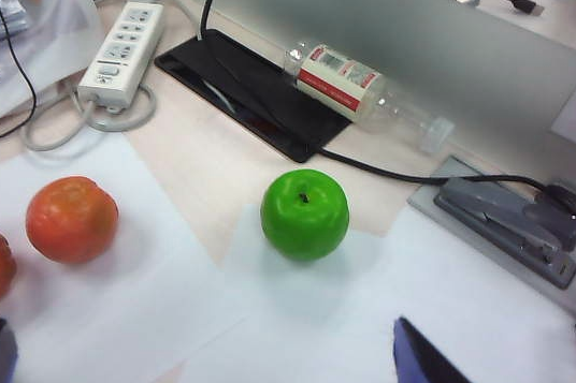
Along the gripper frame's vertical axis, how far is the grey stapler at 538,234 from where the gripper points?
Down: 225 millimetres
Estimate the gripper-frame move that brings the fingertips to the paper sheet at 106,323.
Left: 117 millimetres, then down: 279 millimetres, then forward: 210 millimetres
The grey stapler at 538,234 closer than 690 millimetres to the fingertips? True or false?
True
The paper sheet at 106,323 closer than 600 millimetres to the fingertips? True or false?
True
